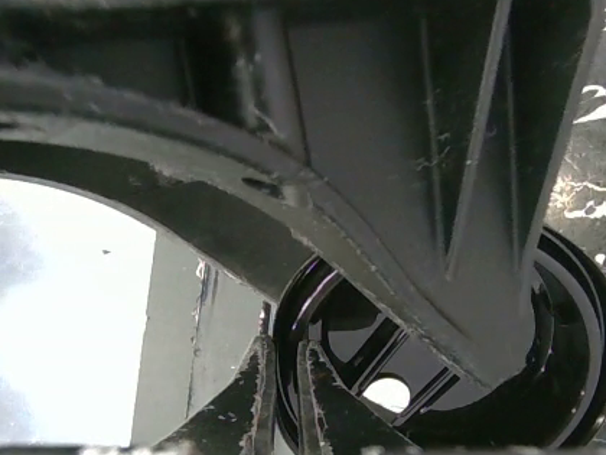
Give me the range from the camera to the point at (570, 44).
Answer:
Roughly 10cm.
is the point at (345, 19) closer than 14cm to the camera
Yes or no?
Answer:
Yes.
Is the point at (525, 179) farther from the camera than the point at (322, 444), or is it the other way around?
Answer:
The point at (525, 179).
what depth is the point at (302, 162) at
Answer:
Roughly 7cm.
